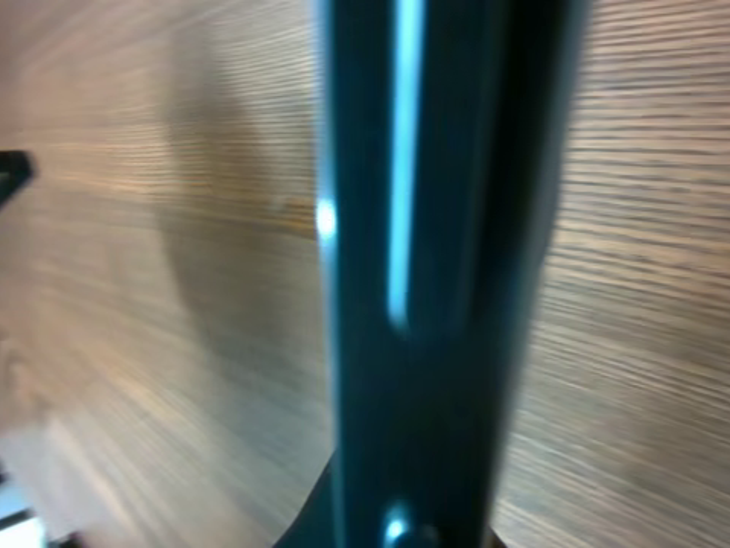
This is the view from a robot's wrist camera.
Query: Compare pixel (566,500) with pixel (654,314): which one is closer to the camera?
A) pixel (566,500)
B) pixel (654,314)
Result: B)
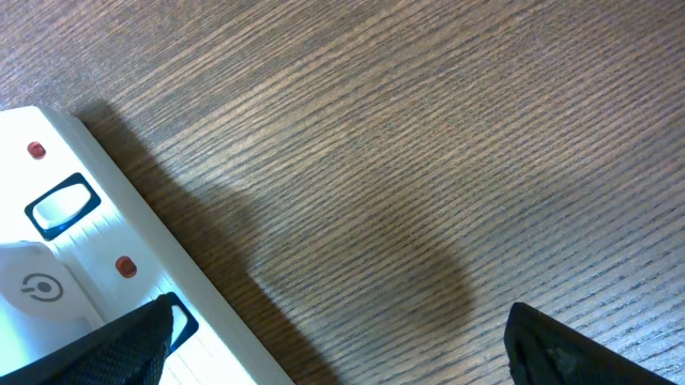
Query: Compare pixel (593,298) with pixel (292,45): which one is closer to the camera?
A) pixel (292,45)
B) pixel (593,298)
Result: B)
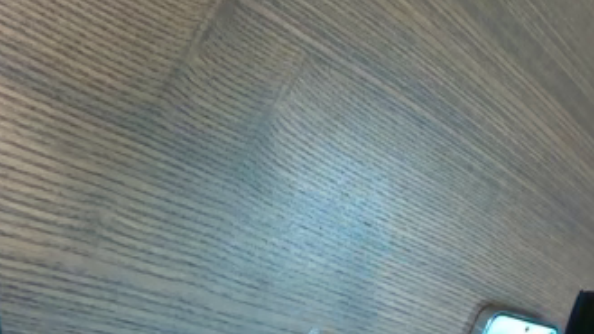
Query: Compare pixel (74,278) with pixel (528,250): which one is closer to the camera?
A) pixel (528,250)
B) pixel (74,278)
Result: B)
